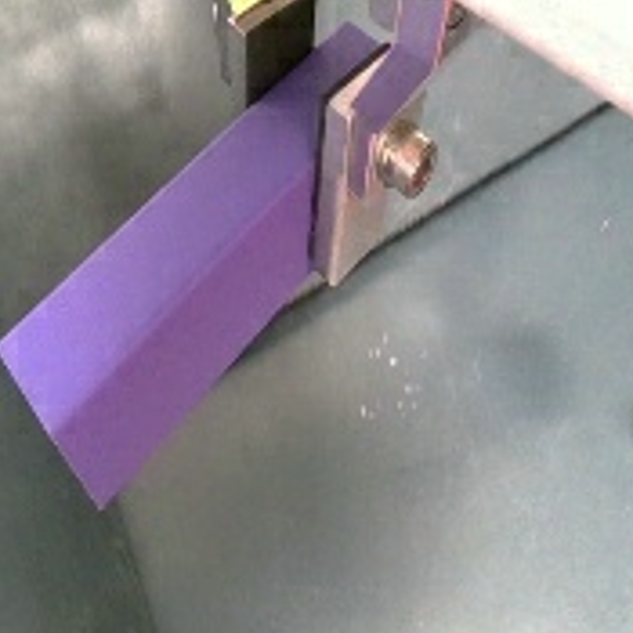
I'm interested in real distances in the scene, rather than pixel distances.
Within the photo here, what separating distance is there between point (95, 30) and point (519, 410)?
21.8 centimetres

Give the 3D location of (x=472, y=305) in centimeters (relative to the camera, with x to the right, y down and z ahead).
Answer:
(7.5, -0.4, 28.2)

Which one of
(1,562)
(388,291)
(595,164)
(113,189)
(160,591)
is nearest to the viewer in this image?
(1,562)

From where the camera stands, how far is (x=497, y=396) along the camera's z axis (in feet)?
0.849

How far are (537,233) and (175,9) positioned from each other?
19.9 cm

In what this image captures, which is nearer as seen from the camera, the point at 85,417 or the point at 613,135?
the point at 85,417

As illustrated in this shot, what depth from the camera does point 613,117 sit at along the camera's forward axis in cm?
35.0

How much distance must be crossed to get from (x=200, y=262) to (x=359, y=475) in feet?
0.436

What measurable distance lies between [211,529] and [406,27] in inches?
6.40

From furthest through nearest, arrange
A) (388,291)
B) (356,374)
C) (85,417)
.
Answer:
(388,291) → (356,374) → (85,417)

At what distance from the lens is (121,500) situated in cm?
23.0

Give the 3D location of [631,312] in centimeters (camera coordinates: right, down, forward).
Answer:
(15.0, -0.1, 28.2)

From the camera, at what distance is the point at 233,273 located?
0.442 ft

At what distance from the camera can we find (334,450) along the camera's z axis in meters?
0.243

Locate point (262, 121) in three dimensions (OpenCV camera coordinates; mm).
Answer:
(-14, -38, 146)

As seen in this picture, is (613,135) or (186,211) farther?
(613,135)

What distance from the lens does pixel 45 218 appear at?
0.737ft

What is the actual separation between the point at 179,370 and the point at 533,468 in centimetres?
16.8

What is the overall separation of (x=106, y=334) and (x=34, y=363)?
16 mm

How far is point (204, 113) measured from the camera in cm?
24.8

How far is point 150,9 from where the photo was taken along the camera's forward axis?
0.237 m

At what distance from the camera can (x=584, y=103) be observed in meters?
0.336

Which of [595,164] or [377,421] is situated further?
[595,164]
